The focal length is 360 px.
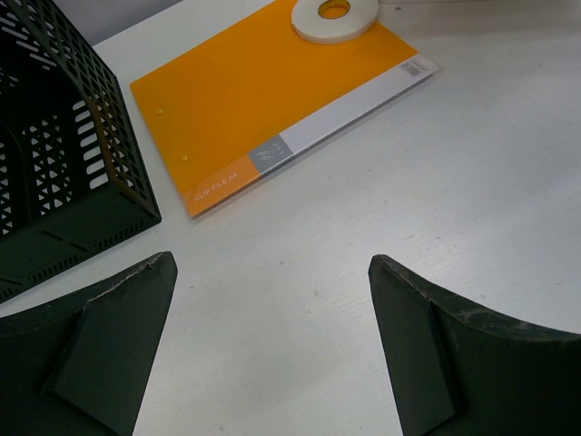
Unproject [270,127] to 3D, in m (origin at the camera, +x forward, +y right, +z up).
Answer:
(0.406, -0.015, 0.107)

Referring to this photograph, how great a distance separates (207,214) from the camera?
0.390 metres

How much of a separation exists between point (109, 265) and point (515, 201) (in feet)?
1.371

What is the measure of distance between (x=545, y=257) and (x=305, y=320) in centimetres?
21.6

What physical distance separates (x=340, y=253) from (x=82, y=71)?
0.351 m

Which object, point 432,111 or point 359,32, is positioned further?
point 359,32

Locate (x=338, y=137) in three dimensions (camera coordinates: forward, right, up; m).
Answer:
(0.394, 0.060, 0.092)

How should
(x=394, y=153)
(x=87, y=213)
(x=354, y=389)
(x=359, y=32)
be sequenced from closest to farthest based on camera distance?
(x=354, y=389) → (x=87, y=213) → (x=394, y=153) → (x=359, y=32)

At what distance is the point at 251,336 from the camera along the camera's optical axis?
330mm

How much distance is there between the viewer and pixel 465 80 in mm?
389

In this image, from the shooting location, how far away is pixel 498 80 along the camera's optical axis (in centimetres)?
38.1

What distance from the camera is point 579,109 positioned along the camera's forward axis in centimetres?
35.0

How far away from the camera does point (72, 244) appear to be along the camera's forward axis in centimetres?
36.6

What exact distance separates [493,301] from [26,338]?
33.0 cm

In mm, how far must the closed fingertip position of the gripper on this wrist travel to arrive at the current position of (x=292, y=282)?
197

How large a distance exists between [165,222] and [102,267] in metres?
0.085

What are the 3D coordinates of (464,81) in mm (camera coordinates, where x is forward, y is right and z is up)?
(389, 199, 154)

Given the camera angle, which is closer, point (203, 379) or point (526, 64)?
point (203, 379)

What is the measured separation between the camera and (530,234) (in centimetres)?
31.5

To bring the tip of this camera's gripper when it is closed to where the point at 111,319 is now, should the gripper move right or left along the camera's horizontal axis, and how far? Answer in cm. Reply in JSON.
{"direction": "left", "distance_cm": 4.2}

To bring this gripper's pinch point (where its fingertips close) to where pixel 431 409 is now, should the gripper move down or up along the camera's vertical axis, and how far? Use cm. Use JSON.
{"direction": "down", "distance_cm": 3.0}

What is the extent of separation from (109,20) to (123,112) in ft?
0.636

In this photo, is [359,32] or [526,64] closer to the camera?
[526,64]

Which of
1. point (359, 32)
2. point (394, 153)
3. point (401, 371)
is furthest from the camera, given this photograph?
point (359, 32)

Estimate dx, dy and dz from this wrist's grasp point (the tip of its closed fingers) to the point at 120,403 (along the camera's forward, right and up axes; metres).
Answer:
(-0.047, -0.042, -0.036)

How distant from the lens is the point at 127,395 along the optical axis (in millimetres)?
108

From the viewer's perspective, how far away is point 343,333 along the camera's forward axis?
315 mm
